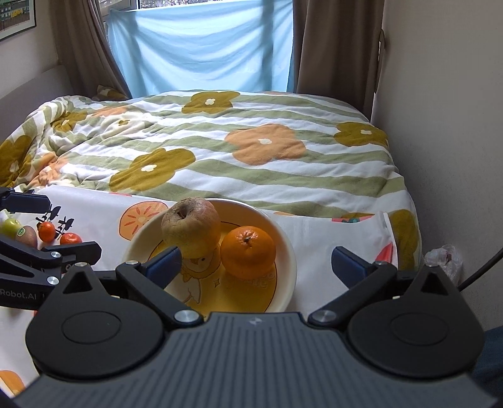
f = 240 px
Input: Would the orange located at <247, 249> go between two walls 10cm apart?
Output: yep
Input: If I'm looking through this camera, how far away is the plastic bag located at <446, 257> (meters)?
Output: 0.53m
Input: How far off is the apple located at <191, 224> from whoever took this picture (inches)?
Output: 9in
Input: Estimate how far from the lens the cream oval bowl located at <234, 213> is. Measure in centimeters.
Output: 31cm
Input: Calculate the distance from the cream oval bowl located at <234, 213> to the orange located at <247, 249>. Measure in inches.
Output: 3in
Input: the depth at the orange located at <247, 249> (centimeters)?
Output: 23cm
